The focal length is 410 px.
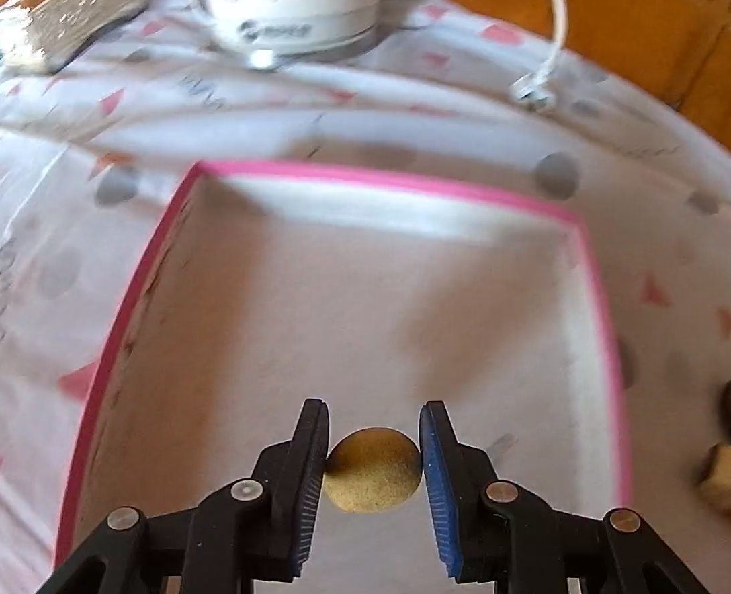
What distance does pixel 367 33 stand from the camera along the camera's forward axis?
298 millimetres

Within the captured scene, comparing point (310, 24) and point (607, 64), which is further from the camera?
point (607, 64)

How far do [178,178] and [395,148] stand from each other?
12.3cm

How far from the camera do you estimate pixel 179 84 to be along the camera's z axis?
25.4 cm

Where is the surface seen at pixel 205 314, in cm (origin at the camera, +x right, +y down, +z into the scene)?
(-6.7, 0.7, 16.4)

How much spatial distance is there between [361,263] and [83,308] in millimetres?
136

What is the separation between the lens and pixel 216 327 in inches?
6.36

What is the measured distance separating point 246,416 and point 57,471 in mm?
89

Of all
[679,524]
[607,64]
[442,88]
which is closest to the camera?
[679,524]

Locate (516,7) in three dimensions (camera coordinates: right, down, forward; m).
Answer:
(0.141, -0.275, 0.302)

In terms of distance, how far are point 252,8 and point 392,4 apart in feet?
0.50

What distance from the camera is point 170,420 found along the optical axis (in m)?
0.14

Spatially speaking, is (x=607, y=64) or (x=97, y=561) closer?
(x=97, y=561)

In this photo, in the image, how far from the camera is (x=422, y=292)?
17.8 cm

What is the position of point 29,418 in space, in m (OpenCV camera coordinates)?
(-0.149, 0.053, 0.132)

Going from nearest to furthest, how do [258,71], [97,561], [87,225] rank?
[97,561], [87,225], [258,71]

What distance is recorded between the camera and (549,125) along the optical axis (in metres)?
0.22

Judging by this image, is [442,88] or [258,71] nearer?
[442,88]

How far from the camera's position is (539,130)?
0.22m

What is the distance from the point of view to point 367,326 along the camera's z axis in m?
0.17

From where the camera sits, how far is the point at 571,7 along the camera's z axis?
0.28 meters

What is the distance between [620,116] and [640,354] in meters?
0.24

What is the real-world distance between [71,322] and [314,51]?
25.7 cm
